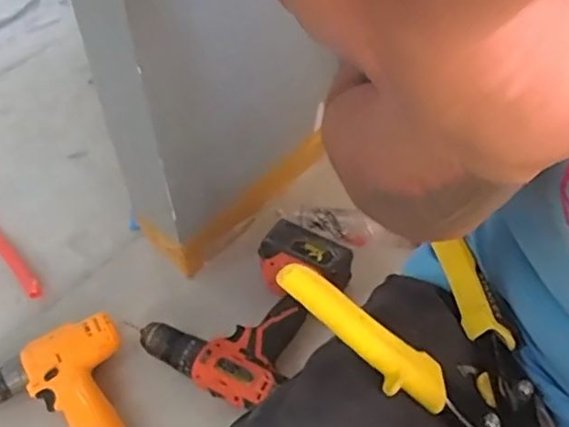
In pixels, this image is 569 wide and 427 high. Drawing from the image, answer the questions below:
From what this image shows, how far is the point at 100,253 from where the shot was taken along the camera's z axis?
901 mm

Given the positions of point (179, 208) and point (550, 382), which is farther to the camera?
point (179, 208)

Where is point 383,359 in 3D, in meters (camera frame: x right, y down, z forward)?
(0.055, 0.083, 0.349)

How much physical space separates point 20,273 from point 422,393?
66.5 centimetres

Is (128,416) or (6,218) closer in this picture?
(128,416)

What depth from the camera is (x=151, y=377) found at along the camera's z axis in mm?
724

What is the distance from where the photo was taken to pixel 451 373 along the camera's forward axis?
39.1cm

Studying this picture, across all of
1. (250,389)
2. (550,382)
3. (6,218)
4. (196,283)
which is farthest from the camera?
(6,218)

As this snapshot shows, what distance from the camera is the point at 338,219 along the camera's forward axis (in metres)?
0.850

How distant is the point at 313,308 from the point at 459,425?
0.111 metres

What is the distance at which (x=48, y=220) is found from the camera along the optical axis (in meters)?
0.926

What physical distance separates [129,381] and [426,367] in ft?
1.532

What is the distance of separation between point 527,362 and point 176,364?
43.0 cm

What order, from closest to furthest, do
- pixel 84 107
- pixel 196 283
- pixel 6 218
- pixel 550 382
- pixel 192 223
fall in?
pixel 550 382
pixel 192 223
pixel 196 283
pixel 6 218
pixel 84 107

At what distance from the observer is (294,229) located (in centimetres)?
78.3

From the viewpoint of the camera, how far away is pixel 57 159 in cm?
100.2

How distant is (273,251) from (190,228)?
110 millimetres

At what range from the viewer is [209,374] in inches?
27.11

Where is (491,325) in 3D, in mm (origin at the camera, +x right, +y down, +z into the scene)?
(129, 70, 392)

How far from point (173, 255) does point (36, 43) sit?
2.307ft

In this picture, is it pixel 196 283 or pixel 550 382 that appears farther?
pixel 196 283

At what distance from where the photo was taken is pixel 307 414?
1.084 ft

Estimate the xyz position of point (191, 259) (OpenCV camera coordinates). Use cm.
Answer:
(-12.7, 6.1, 80.1)
